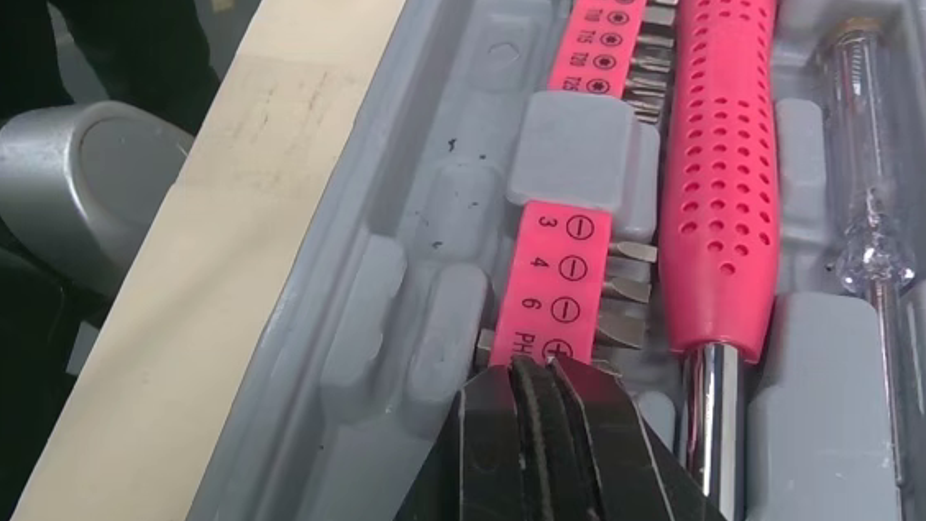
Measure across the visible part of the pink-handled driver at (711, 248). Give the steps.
Actual size: about 1.9 cm
Edge pixels: (659, 248), (777, 248)
Apparent size = 777 - 659 = 118 px
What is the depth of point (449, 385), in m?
0.10
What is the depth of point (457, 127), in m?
0.13
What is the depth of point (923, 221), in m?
0.11
